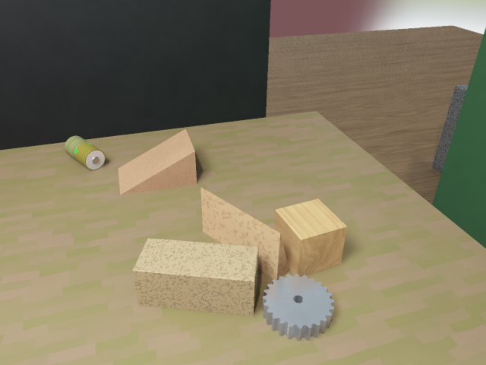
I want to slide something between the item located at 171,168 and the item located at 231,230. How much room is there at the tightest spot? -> roughly 76 mm
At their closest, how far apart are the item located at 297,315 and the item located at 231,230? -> roughly 8 mm
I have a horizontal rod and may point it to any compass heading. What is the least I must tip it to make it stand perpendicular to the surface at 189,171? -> roughly 0°
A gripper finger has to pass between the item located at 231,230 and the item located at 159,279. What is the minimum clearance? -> roughly 11 mm
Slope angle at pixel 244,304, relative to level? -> roughly 90°
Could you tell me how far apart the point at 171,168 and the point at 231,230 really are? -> roughly 123 mm
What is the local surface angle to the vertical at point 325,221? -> roughly 90°
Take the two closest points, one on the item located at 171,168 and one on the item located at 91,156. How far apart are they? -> roughly 18 mm
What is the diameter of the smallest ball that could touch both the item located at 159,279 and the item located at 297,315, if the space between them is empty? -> roughly 6 mm
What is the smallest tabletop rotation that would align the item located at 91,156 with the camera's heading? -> roughly 46°
